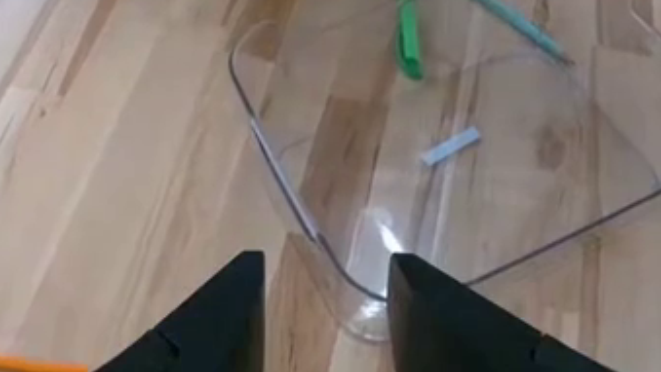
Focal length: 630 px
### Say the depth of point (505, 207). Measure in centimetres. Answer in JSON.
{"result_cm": 40.6}

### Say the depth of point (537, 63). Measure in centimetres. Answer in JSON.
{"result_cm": 46.4}

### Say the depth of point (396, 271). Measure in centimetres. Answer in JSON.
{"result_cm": 10.0}

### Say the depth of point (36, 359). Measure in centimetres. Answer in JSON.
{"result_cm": 34.5}

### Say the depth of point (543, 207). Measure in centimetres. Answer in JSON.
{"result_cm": 40.8}

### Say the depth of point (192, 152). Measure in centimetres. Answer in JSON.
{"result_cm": 41.5}

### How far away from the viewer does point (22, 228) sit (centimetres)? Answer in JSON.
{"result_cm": 38.2}

